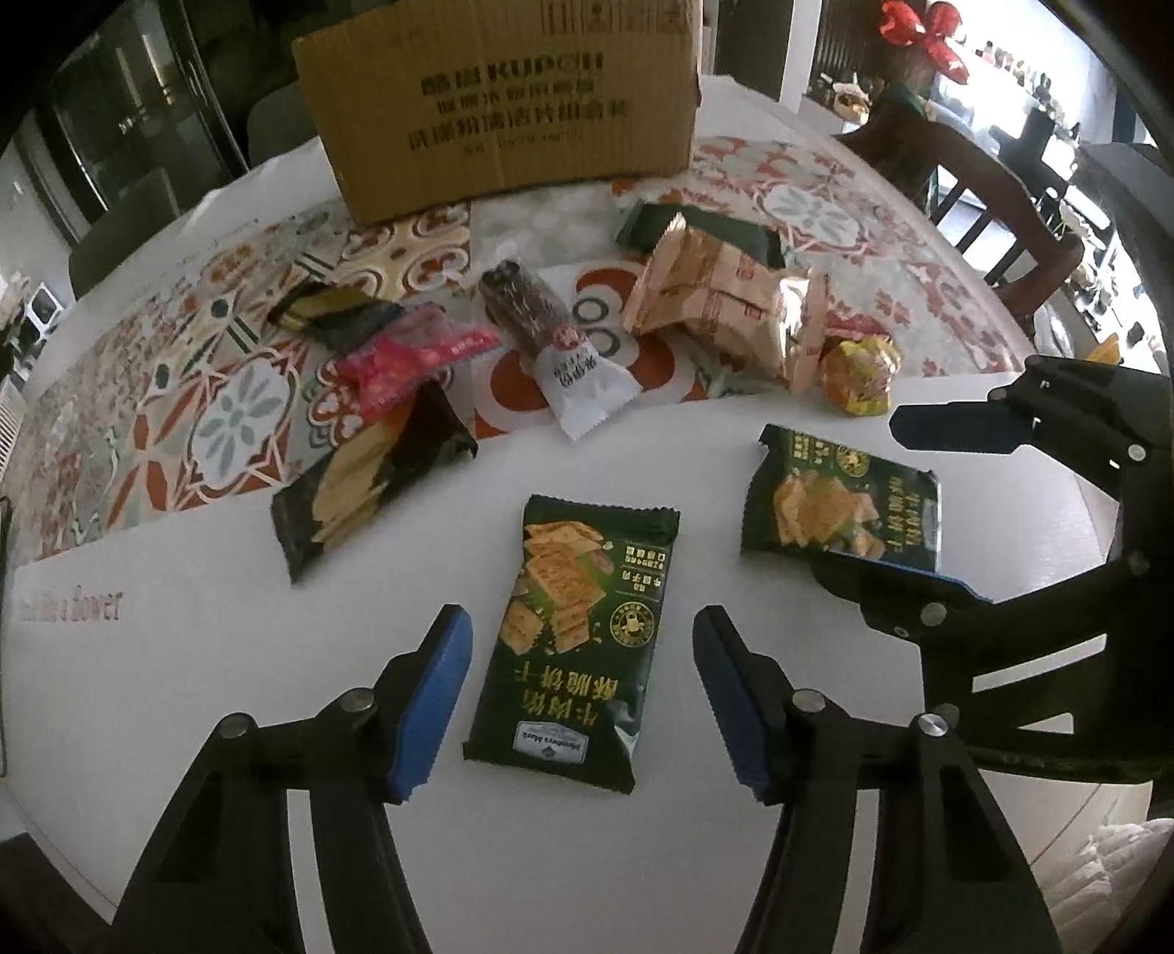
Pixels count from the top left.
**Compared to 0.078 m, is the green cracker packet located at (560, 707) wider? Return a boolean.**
false

